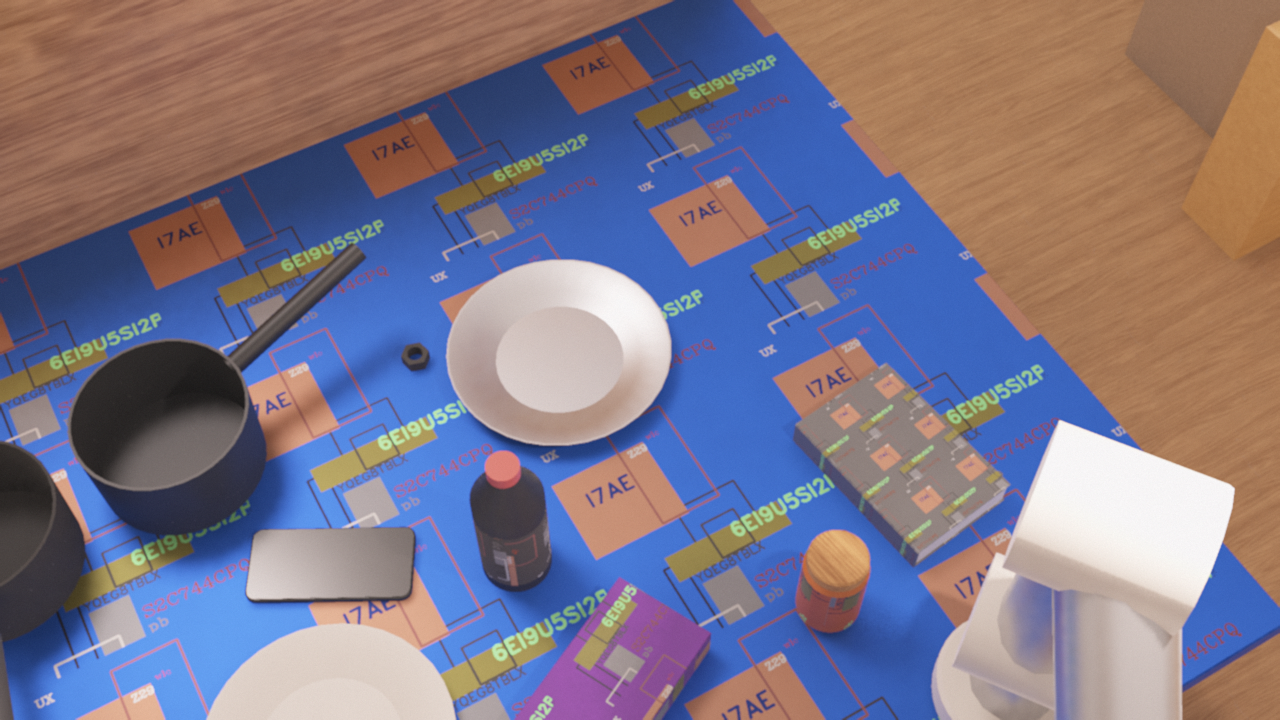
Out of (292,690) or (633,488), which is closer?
(292,690)

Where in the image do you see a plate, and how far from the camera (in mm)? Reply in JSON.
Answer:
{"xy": [558, 352], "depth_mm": 1566}

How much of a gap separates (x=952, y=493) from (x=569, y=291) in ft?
1.501

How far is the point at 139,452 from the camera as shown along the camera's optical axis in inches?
59.02

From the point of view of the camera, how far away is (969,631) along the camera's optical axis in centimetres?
121.6

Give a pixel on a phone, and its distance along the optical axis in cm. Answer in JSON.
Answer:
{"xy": [331, 565], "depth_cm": 142.5}

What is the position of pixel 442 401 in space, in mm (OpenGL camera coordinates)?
(-203, -43, -1537)

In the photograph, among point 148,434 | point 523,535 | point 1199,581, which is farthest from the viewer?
point 148,434

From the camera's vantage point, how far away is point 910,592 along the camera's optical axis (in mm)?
1418

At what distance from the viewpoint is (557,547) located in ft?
4.739

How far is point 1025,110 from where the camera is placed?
2644mm

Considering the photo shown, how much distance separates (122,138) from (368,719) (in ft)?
2.227

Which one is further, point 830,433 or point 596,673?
point 830,433

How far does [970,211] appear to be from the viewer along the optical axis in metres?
2.516

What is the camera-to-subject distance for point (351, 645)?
1375 mm

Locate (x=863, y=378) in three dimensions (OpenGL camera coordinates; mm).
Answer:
(227, -19, -1515)

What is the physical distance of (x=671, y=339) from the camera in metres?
1.580

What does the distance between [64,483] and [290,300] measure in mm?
291

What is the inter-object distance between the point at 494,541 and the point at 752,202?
0.551 m
